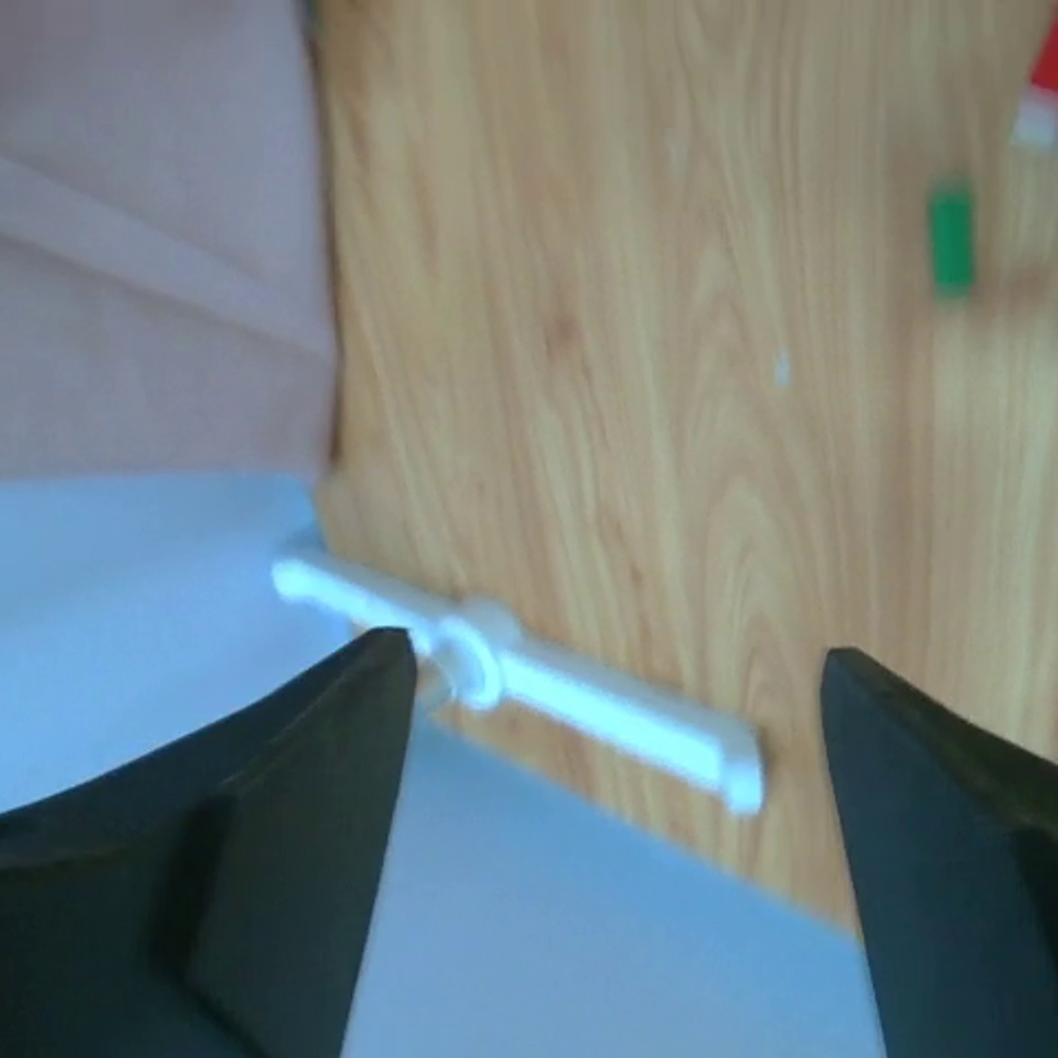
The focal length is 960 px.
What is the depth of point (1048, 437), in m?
0.29
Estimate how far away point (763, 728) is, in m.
0.43
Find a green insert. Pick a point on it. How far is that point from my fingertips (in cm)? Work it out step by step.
Where the fingertips would meet: at (611, 657), depth ≈ 14.9 cm
Green insert: at (953, 208), depth ≈ 26.7 cm
Forward = object depth - fingertip depth = 26.7 - 14.9 = 11.8 cm
Right of the fingertips ≈ 9.6 cm
Down from the fingertips ≈ -11.2 cm
Distance = sqrt(forward^2 + right^2 + down^2) = sqrt(11.8^2 + 9.6^2 + (-11.2)^2) = 18.9 cm
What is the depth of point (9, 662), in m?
0.52
